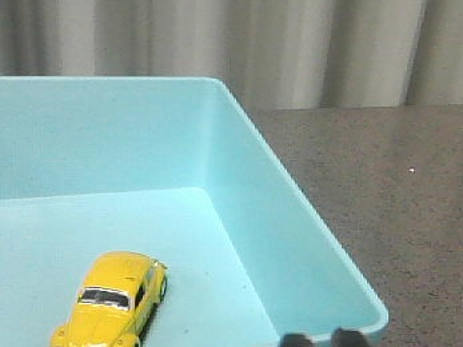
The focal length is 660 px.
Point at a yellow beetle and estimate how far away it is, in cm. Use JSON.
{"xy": [120, 294], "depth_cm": 40.1}
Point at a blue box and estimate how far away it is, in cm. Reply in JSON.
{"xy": [24, 176], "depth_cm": 52.0}
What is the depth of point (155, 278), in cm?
43.7
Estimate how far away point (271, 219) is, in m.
0.434
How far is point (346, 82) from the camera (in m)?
0.799
